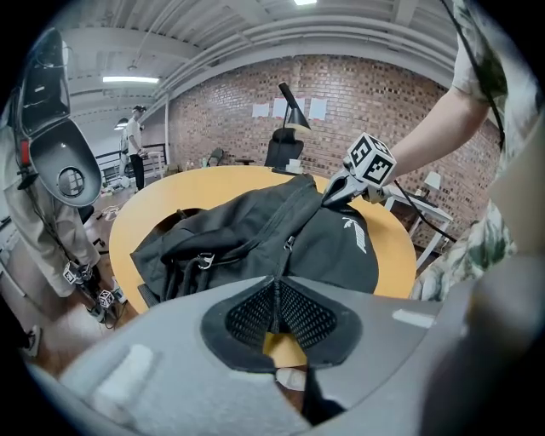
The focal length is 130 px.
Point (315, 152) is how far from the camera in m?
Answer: 1.78 metres.
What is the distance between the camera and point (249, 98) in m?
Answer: 1.80 metres.
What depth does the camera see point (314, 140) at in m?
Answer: 1.71 metres.
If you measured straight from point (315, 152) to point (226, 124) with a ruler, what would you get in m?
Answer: 1.90 metres.
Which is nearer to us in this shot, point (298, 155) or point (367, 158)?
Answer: Point (367, 158).
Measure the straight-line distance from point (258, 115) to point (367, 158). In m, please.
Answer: 2.41 metres.
